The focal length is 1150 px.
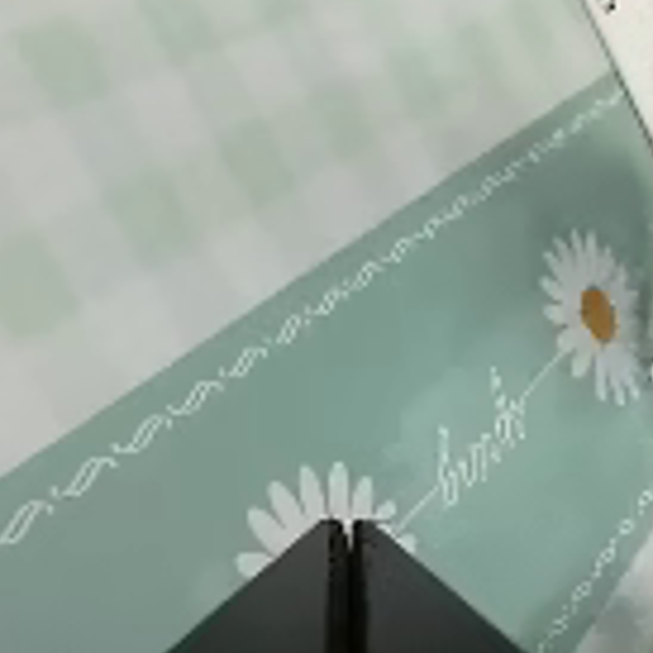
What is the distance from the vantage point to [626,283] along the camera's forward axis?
79.5 cm

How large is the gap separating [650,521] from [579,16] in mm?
378

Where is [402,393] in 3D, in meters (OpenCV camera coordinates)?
(0.040, 0.035, 0.600)

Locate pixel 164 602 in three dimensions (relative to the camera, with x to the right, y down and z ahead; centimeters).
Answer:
(-6.6, 11.2, 46.2)

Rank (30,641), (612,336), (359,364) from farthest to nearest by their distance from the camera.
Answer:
(612,336)
(359,364)
(30,641)

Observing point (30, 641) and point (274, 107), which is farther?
point (274, 107)

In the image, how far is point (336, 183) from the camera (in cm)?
61.1

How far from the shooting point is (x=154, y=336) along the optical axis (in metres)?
0.499

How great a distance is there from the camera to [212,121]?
56.2 cm

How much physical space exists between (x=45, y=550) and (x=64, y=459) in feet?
0.122

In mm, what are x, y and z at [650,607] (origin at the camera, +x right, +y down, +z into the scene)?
(201, 175, 698)

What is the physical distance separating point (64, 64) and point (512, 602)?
0.355m

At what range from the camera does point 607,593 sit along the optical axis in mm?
672

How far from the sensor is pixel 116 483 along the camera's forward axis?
46.5 cm

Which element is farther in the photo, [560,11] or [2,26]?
[560,11]

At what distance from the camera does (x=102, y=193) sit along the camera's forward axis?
1.653 ft

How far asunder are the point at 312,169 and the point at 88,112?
133 mm

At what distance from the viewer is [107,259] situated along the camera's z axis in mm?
495

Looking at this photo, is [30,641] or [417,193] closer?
[30,641]

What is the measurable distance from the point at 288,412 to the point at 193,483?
69 mm

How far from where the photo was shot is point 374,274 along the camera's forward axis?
0.611 meters

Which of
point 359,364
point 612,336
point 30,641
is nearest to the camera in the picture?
point 30,641

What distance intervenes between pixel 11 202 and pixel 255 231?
129mm
